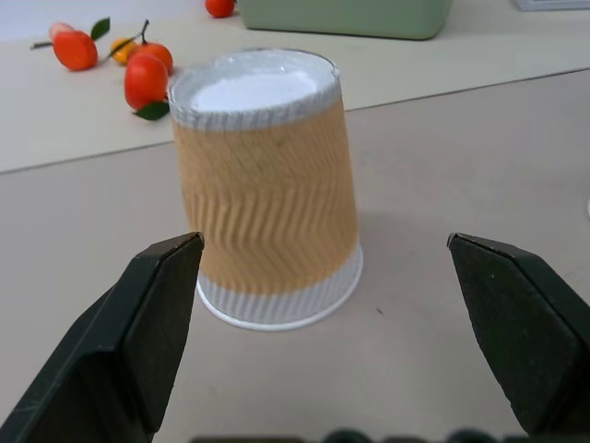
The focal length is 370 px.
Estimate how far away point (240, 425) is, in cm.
12.2
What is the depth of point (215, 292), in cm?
15.9
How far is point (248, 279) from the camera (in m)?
0.147
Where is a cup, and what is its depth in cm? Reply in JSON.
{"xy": [265, 189], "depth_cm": 12.9}
